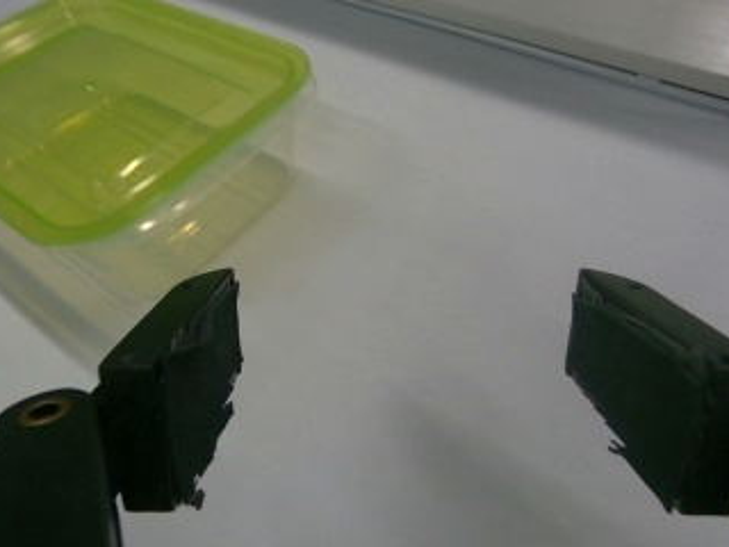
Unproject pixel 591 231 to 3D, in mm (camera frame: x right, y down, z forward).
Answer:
(86, -16, 189)

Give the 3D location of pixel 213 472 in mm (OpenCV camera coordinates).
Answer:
(-44, 58, 144)

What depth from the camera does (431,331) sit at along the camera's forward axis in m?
0.17

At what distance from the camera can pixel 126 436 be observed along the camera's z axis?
0.07 metres

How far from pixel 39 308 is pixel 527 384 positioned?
0.17 m

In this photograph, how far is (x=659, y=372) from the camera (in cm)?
7.3

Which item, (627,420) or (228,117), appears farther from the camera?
(228,117)

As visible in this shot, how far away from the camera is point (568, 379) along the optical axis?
0.15 m

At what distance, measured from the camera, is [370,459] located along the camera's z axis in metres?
0.14

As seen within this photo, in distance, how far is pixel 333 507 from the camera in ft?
0.45

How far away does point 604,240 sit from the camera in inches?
7.31

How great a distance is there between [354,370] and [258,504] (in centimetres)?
4.8

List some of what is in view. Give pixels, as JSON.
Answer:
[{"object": "box", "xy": [94, 117]}]

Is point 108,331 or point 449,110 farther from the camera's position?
point 449,110

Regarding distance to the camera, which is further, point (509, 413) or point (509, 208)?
point (509, 208)

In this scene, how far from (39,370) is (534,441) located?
163 mm

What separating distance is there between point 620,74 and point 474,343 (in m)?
0.16

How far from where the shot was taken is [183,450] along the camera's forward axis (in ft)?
0.23
